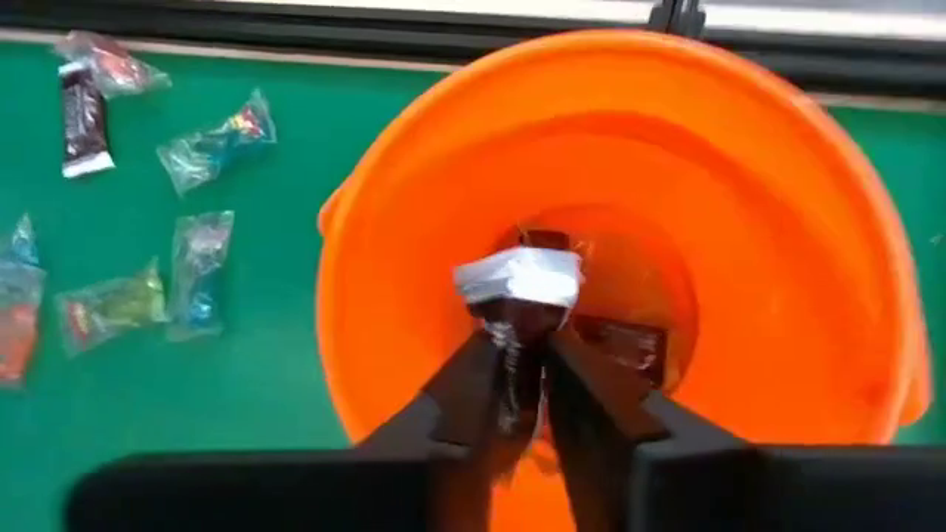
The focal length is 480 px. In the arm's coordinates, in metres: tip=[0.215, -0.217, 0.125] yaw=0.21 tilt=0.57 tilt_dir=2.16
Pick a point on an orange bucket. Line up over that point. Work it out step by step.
Orange bucket: at (769, 222)
Spot straight below the gripper: (529, 347)
Error right in the picture ≈ 0.066 m
Error up in the picture ≈ 0.038 m
Picture right, in the arm's axes = (cos(yaw), sin(yaw)) = (cos(0.21), sin(0.21)) = (0.978, 0.208)
Picture up, in the arm's axes = (-sin(yaw), cos(yaw)) = (-0.208, 0.978)
Move = error right × picture right + error up × picture up = 0.066 × (0.978, 0.208) + 0.038 × (-0.208, 0.978) = (0.057, 0.051) m
Goal = tip + move = (0.215, -0.217) + (0.057, 0.051) = (0.272, -0.166) m
Distance to move = √(0.057² + 0.051²) = 0.076 m
Already lined up (within 0.02 m)? 0.076 ≥ 0.02, so no
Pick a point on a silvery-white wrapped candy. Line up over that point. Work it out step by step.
Silvery-white wrapped candy: at (516, 277)
Spot straight below the gripper: (529, 347)
Error right in the picture ≈ -0.001 m
Error up in the picture ≈ 0.015 m
Picture right, in the arm's axes = (cos(yaw), sin(yaw)) = (cos(0.21), sin(0.21)) = (0.978, 0.208)
Picture up, in the arm's axes = (-sin(yaw), cos(yaw)) = (-0.208, 0.978)
Move = error right × picture right + error up × picture up = -0.001 × (0.978, 0.208) + 0.015 × (-0.208, 0.978) = (-0.004, 0.014) m
Goal = tip + move = (0.215, -0.217) + (-0.004, 0.014) = (0.211, -0.203) m
Distance to move = √((-0.004)² + 0.014²) = 0.015 m
Already lined up (within 0.02 m)? 0.015 < 0.02, so yes
